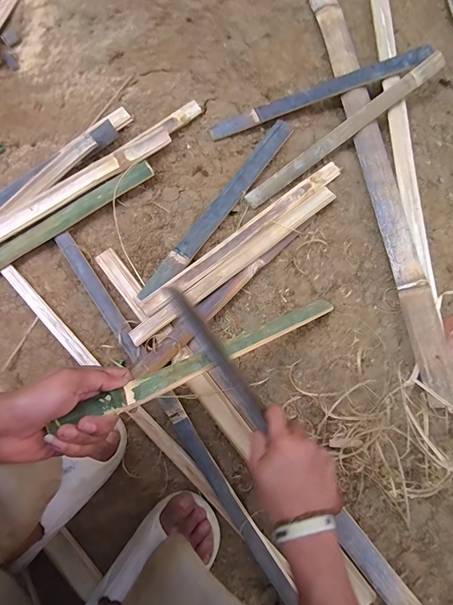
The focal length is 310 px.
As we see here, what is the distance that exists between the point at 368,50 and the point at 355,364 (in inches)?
22.96

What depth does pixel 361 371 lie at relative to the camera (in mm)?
480

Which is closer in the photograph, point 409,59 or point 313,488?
point 313,488

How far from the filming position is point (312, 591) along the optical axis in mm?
286

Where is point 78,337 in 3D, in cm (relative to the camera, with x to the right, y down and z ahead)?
(-24.9, 5.9, 52.7)

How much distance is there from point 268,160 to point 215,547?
0.61 meters

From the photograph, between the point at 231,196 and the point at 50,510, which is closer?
the point at 50,510

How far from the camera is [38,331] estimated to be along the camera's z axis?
20.99 inches

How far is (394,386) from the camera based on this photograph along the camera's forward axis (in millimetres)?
476

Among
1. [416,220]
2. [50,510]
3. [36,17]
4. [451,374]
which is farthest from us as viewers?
[36,17]

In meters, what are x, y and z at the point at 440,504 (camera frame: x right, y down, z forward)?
(0.308, 0.291, 0.450)

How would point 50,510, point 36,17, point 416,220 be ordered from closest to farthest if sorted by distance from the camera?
point 50,510
point 416,220
point 36,17

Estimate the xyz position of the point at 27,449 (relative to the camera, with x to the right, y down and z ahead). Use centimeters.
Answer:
(-17.7, 13.0, 27.8)

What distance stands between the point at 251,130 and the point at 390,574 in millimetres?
719

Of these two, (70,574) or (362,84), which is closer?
(70,574)

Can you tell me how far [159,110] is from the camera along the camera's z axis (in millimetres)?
584

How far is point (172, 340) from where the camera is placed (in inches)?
19.11

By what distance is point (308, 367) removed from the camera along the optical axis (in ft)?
1.62

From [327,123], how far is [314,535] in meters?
0.63

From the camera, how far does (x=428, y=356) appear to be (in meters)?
0.46

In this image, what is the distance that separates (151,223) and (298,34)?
466 millimetres

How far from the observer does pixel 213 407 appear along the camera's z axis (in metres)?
0.48

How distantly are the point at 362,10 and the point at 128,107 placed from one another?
1.606ft
